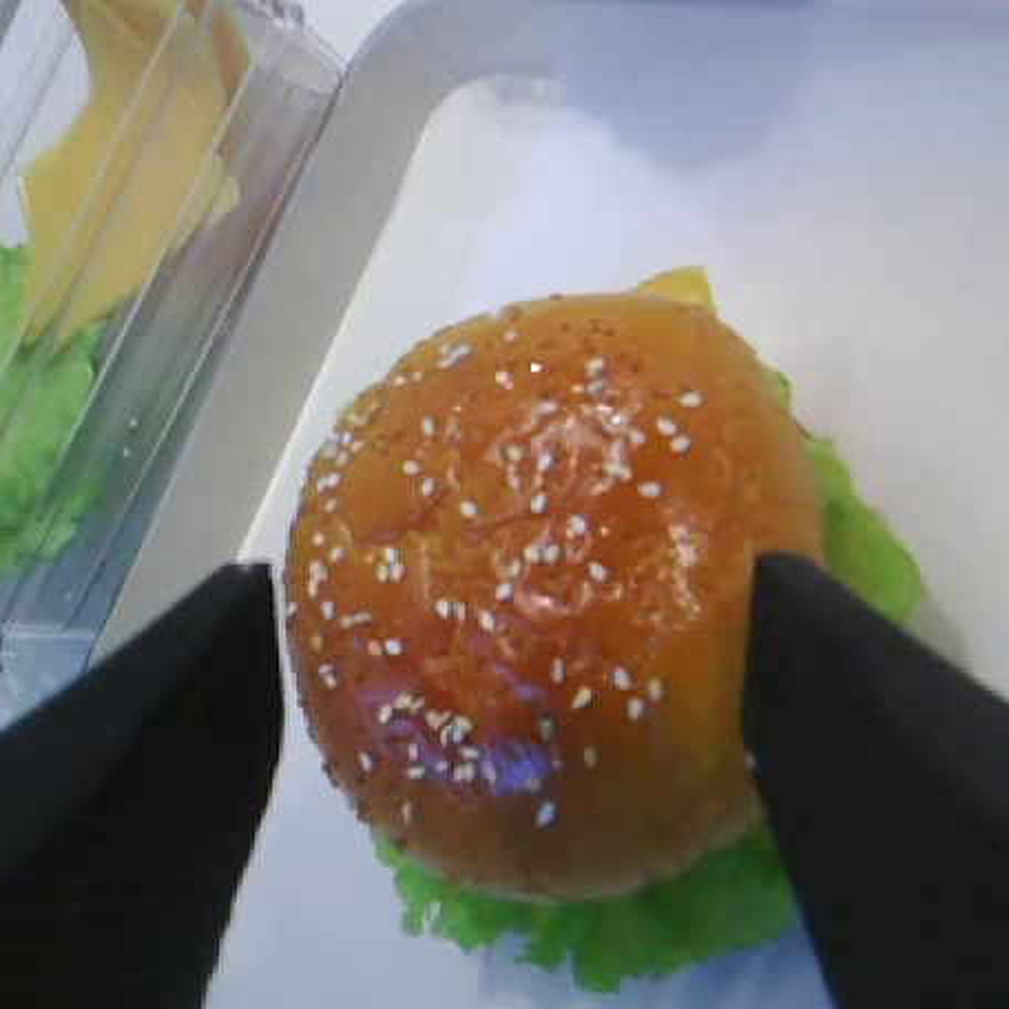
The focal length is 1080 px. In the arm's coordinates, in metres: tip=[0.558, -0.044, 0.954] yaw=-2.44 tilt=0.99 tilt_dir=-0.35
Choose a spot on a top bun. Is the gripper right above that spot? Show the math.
Top bun: at (536, 521)
Where the gripper would land: (584, 700)
Offset right in the picture ≈ -0.003 m
Offset up in the picture ≈ 0.022 m
Picture right, in the arm's axes = (cos(yaw), sin(yaw)) = (cos(-2.44), sin(-2.44)) = (-0.764, -0.645)
Picture up, in the arm's axes = (-sin(yaw), cos(yaw)) = (0.645, -0.764)
Move = offset right × picture right + offset up × picture up = -0.003 × (-0.764, -0.645) + 0.022 × (0.645, -0.764) = (0.016, -0.015) m
Target = tip + move = (0.558, -0.044) + (0.016, -0.015) = (0.574, -0.059) m
Length of the move = √(0.016² + (-0.015)²) = 0.022 m
Lined up (within 0.02 m)? 0.022 ≥ 0.02, so no
